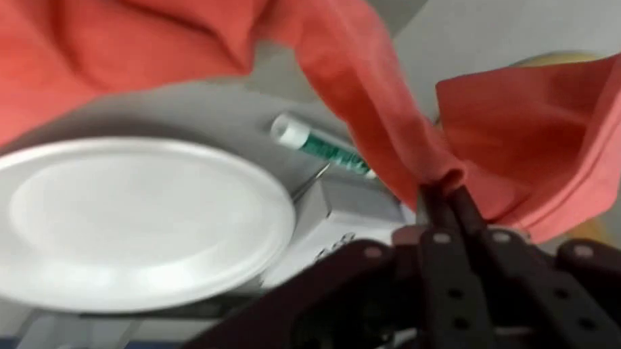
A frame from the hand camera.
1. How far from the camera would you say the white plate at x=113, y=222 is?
38.3 centimetres
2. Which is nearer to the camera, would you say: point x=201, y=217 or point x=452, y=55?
Point x=452, y=55
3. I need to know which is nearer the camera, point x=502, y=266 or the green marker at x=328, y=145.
Point x=502, y=266
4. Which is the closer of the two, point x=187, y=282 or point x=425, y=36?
Point x=425, y=36
